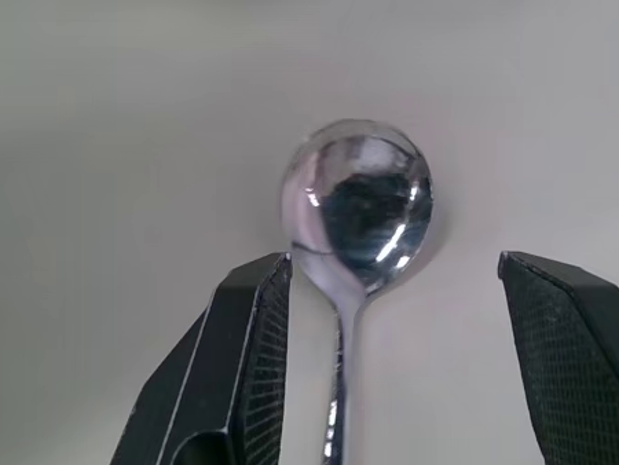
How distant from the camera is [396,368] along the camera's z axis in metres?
0.143

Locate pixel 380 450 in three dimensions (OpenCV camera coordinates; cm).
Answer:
(1.7, 5.3, 13.2)

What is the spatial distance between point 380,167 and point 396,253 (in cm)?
2.5

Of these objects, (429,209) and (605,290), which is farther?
(429,209)

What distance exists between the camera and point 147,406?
6.3cm

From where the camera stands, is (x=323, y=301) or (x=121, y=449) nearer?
(x=121, y=449)

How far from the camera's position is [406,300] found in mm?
153

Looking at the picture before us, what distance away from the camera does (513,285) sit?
0.313 ft

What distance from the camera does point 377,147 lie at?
156mm

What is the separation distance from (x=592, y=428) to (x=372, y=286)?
0.087 m

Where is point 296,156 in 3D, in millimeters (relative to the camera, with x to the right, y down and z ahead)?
(-4, -22, 161)

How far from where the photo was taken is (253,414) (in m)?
0.067

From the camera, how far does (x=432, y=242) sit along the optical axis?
16.1 centimetres

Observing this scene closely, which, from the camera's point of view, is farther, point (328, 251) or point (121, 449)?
point (328, 251)

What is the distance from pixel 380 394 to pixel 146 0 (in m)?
0.149

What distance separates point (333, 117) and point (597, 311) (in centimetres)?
11.7

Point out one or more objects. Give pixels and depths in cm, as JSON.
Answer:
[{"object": "metal spoon", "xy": [355, 219], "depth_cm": 15.1}]

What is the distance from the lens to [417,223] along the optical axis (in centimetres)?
15.5
